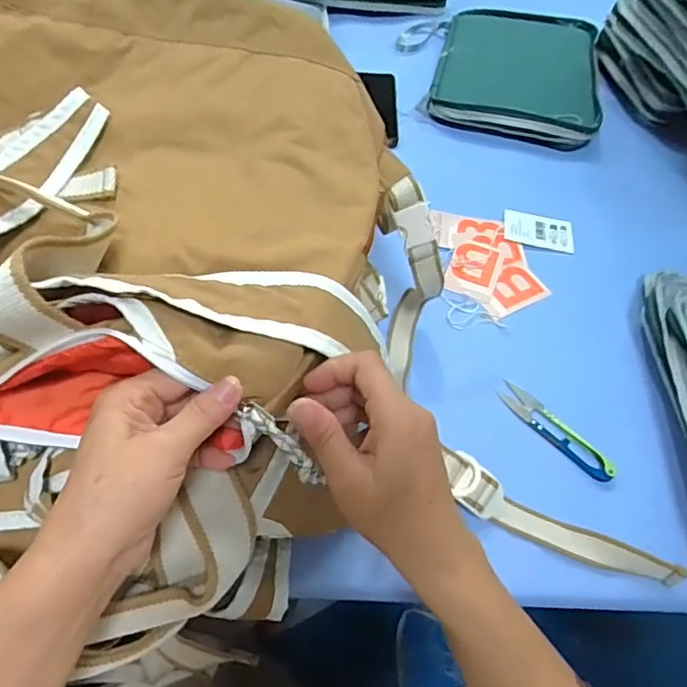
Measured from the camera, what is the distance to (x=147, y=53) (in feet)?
1.489

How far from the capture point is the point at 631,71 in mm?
818

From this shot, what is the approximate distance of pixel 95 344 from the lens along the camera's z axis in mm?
291

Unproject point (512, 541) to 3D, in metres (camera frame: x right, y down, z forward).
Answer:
(0.138, 0.162, 0.454)

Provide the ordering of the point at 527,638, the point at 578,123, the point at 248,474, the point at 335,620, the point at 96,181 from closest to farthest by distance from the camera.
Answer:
the point at 527,638 < the point at 248,474 < the point at 96,181 < the point at 578,123 < the point at 335,620

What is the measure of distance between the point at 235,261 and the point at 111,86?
0.202 m

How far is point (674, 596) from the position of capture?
1.387ft

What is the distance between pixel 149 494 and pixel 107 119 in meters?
0.308

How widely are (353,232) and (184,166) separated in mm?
138

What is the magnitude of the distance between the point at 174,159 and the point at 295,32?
0.166 meters

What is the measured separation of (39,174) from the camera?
0.389m

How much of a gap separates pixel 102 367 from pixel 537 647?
287 millimetres

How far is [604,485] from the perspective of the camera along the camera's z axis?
18.51 inches

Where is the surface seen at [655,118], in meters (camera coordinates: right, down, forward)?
(0.445, -0.321, 0.792)

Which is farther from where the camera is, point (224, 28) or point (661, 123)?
point (661, 123)

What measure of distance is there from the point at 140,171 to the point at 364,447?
266 mm

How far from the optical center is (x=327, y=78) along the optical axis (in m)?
0.459

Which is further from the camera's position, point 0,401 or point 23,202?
point 23,202

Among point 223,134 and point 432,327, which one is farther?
point 432,327

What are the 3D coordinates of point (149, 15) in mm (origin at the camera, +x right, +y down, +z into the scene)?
(-160, -270, 458)

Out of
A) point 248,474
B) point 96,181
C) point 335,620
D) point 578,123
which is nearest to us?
point 248,474

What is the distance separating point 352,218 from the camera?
1.317 ft

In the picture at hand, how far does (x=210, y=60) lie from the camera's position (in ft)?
1.485
